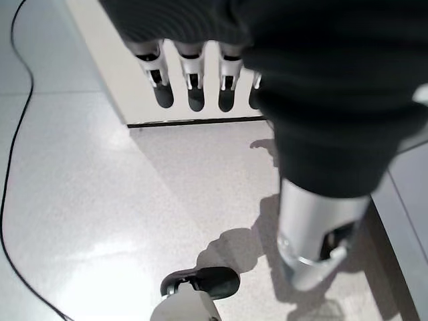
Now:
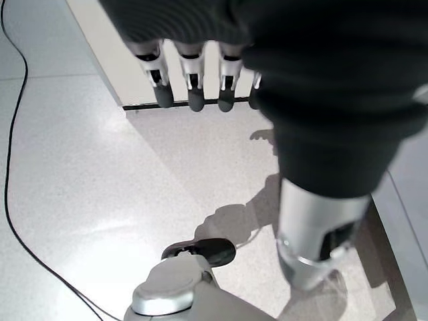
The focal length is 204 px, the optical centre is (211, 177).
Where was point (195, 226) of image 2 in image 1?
[197, 253]
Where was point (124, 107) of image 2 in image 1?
[128, 125]
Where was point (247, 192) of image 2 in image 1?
[251, 216]
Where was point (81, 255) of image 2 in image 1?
[75, 282]
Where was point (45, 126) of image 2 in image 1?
[46, 143]
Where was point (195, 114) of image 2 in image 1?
[200, 133]
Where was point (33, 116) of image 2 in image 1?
[34, 133]
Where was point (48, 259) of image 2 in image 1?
[41, 285]
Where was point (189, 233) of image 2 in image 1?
[190, 260]
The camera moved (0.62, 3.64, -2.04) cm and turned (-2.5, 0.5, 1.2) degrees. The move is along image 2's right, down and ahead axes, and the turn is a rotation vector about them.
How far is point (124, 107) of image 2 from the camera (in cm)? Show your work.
In image 1: (128, 125)
Lens distortion: small
Corrected for the turn = (128, 125) rotated by (2.5, -0.5, -1.2) degrees = (124, 117)
Shift in y = 117 - 107 = 10 px
Pixels from centre = 117 - 177 = -60 px
Depth = (focal length · move down - pixels from centre · move ahead) / shift = (204 · 3.64 - (-60) · (-2.04)) / 10 = (742.56 - 122.4) / 10 = 620.16 / 10 = 62.0 cm
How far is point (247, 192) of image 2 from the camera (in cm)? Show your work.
In image 1: (251, 216)
Lens distortion: small
Corrected for the turn = (251, 216) rotated by (2.5, -0.5, -1.2) degrees = (250, 206)
Shift in y = 206 - 192 = 14 px
Pixels from centre = 206 - 177 = 29 px
Depth = (focal length · move down - pixels from centre · move ahead) / shift = (204 · 3.64 - 29 · (-2.04)) / 14 = (742.56 - (-59.16)) / 14 = 801.72 / 14 = 57.3 cm
